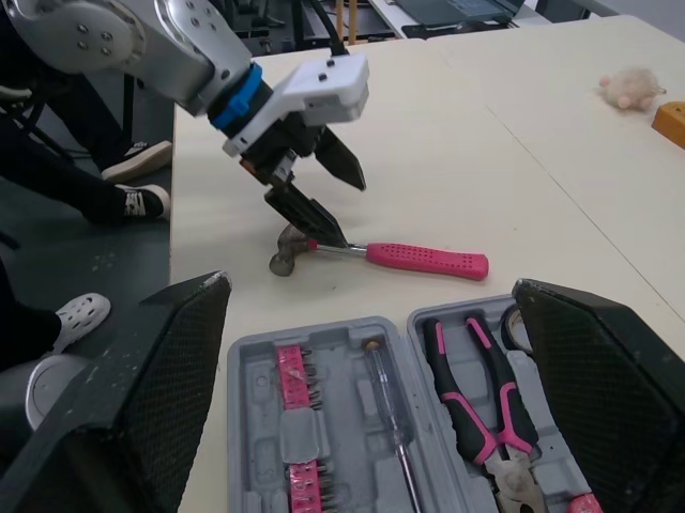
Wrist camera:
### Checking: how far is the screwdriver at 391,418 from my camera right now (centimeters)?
Close to 26.1cm.

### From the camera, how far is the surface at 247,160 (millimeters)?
Roughly 295mm from the viewpoint.

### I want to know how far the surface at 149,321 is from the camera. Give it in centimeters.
6.9cm or so.

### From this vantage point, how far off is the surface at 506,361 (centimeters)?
I'd say 28.1cm.

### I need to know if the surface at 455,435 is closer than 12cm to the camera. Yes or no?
No

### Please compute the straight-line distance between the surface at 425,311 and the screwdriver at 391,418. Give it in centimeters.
About 8.1cm apart.

